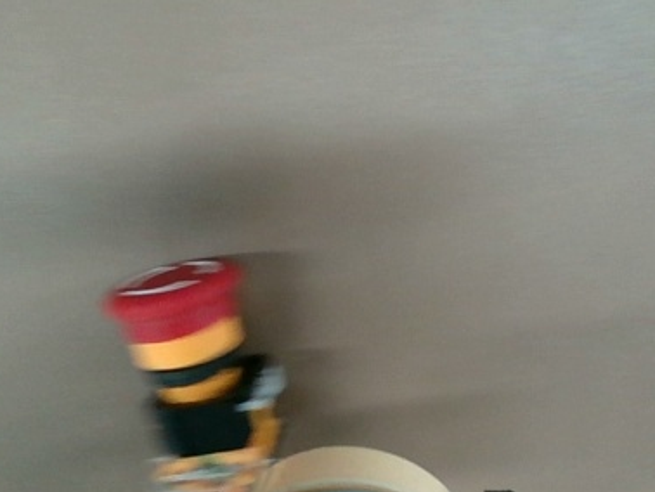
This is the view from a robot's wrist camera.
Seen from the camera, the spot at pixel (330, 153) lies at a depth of 21.0 cm.
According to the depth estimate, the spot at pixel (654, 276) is 20.5 cm from the camera.
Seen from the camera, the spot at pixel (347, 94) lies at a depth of 20.6 cm.
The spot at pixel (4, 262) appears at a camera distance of 22.8 cm.
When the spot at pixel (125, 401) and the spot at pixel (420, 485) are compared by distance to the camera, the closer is the spot at pixel (420, 485).
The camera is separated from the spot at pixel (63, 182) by 22.1 cm.
